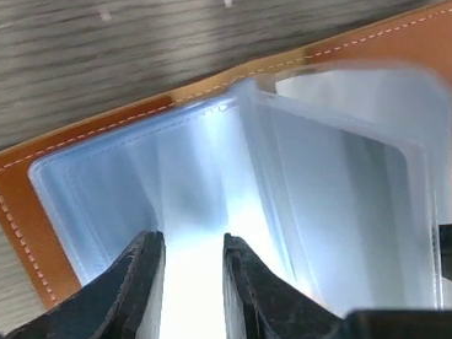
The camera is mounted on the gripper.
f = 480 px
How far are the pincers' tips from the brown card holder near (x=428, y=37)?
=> Around 0.104 metres
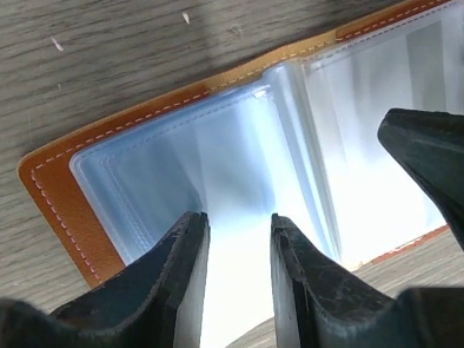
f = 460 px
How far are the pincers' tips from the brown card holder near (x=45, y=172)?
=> Around 0.059 metres
